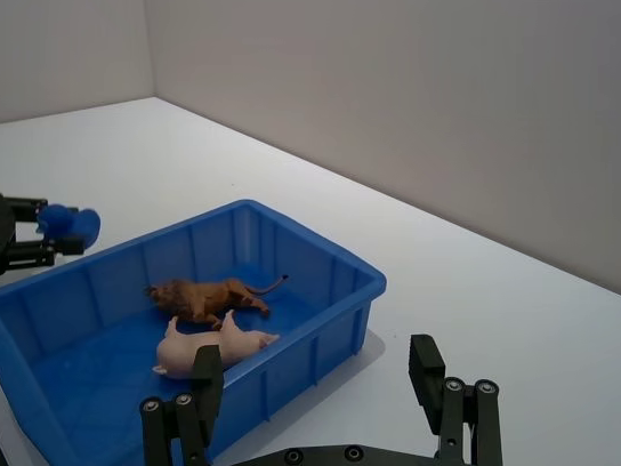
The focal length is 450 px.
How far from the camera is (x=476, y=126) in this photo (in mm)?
508

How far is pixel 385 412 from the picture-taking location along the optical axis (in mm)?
326

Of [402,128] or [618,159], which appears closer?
[618,159]

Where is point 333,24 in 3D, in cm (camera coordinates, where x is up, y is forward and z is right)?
(27.7, 59.8, 3.1)

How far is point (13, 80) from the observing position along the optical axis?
79.4cm

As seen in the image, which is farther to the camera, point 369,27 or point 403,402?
point 369,27

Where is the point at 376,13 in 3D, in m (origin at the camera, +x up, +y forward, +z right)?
(0.267, 0.548, 0.080)

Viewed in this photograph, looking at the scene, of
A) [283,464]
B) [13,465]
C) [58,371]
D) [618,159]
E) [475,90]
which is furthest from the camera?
[475,90]

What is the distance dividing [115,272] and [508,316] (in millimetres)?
352

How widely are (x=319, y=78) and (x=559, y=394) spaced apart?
494 mm

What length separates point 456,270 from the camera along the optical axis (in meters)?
0.480

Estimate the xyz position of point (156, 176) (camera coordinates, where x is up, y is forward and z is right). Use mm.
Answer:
(81, 643, -221)

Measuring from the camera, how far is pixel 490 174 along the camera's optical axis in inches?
20.33

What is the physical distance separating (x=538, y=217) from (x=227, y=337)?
0.361 meters

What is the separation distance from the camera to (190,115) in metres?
0.879

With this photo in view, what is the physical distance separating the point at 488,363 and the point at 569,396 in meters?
0.061

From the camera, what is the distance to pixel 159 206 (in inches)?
22.50

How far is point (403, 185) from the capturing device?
0.609m

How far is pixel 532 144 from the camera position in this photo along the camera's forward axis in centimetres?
47.2

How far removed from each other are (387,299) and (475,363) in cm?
9.9

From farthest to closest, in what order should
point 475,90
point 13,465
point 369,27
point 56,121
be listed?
point 56,121 > point 369,27 > point 475,90 > point 13,465

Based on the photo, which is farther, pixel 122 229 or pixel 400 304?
pixel 122 229

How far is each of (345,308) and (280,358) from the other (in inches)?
2.39
